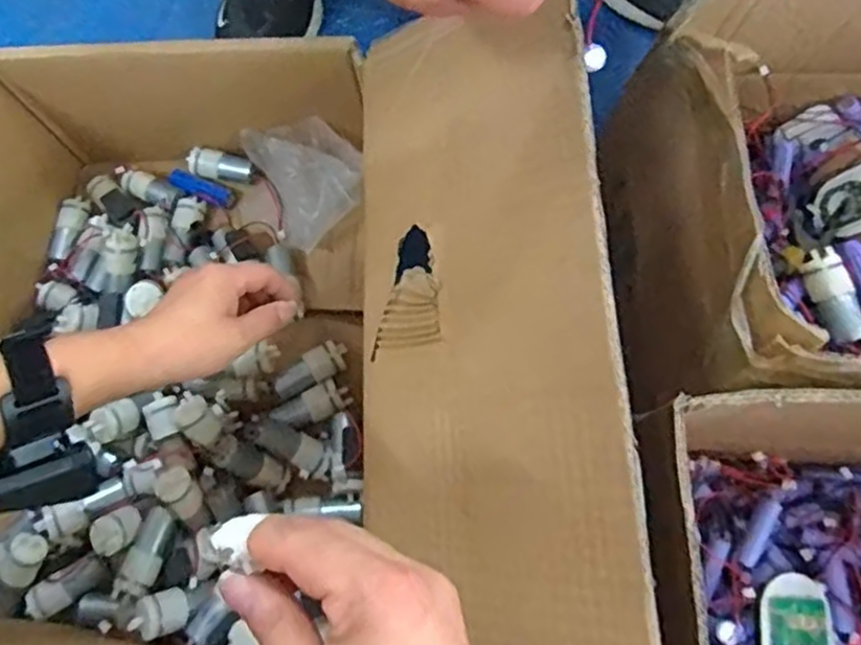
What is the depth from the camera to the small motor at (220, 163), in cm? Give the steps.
Edges: (185, 159), (255, 173)
Physical size across the line of sight ~ 6.6 cm
Size in pixels = sqrt((255 - 185)**2 + (173 - 159)**2) = 71 px
Focal length ~ 710 px
Depth = focal length * physical size / size in pixels = 710 * 6.6 / 71 = 66.0 cm
